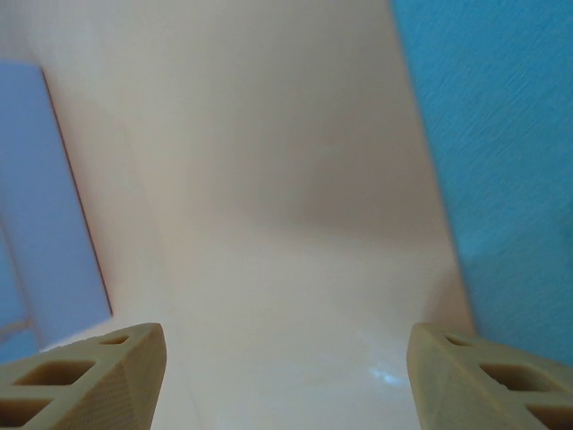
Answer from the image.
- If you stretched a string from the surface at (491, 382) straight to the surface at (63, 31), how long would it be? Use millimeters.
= 224
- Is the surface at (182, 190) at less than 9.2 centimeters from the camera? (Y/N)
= N
